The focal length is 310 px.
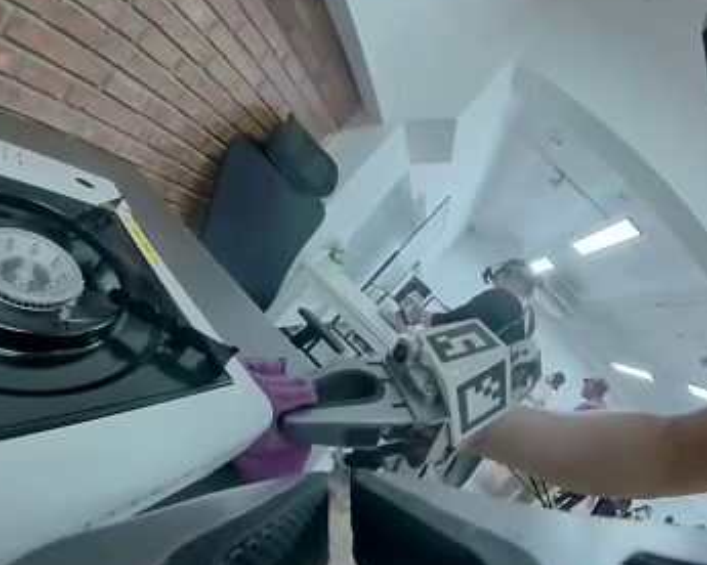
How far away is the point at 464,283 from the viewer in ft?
16.05

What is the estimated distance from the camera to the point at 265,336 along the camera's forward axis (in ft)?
1.59

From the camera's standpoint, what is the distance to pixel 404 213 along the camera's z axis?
223.5cm

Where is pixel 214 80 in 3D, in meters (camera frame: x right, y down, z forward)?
(-0.356, -0.544, 0.714)

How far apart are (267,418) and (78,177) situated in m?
0.31

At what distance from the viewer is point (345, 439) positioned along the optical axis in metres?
0.22

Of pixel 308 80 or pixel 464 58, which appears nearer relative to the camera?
pixel 308 80

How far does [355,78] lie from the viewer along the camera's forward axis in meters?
1.05

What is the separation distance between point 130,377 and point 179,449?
45 mm

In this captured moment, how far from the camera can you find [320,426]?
213 mm

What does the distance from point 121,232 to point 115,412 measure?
192mm

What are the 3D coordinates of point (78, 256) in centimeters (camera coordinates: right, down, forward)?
(-18.5, -2.3, 16.8)

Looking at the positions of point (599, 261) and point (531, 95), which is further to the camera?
point (599, 261)

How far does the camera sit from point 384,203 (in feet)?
5.84

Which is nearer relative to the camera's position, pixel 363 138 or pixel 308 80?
pixel 308 80

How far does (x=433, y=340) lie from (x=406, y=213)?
2.11 meters

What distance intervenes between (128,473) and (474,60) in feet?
5.43

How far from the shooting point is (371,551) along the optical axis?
79 millimetres

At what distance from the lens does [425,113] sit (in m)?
1.22

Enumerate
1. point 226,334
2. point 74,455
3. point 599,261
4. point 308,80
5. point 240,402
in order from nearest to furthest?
point 74,455 → point 240,402 → point 226,334 → point 308,80 → point 599,261

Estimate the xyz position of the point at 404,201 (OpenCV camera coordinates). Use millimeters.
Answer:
(337, -537, 2037)

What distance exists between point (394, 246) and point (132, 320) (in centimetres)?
258.0

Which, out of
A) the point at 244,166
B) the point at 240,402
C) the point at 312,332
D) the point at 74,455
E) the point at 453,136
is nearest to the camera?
the point at 74,455
